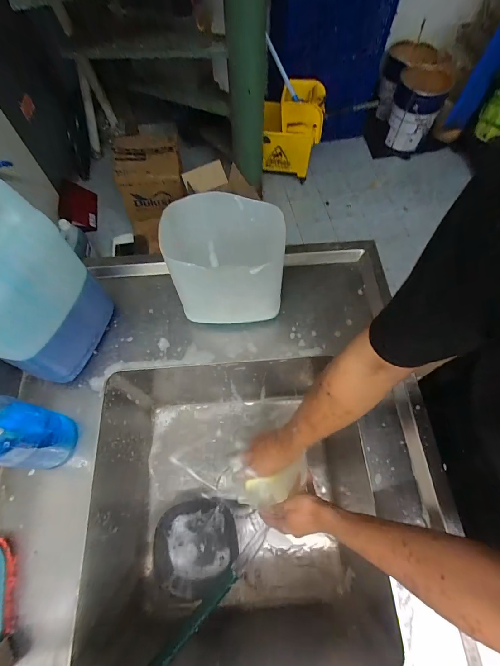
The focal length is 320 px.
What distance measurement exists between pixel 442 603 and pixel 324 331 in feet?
1.399

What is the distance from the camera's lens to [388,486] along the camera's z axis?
52.5cm

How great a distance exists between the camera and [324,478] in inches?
31.46

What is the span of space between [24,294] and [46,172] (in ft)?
6.233

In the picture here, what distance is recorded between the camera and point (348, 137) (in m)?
2.084

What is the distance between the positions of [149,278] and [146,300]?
6.0cm

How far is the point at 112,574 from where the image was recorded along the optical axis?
0.674 meters

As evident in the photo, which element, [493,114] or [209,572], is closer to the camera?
[209,572]

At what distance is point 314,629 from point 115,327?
0.677 meters

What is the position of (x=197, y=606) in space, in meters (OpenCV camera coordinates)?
(-0.113, 0.584, 0.681)

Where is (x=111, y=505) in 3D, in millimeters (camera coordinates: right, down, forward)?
(-320, 400, 737)

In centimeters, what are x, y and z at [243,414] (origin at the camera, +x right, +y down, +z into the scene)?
(-1.7, 22.2, 87.0)

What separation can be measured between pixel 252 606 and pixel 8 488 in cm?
54.3

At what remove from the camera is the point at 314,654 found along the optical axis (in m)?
0.509

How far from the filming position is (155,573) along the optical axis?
0.703 metres

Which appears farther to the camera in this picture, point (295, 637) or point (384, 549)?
point (295, 637)

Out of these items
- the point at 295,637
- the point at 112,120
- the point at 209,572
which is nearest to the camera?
the point at 295,637

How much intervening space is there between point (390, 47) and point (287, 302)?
2.412 m

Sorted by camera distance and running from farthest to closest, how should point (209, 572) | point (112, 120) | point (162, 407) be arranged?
point (112, 120) > point (162, 407) > point (209, 572)

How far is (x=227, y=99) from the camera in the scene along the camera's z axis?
165.8cm

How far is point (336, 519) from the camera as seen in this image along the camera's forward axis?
456 millimetres

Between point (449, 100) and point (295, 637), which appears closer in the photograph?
point (295, 637)

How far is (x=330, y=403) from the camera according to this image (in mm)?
458
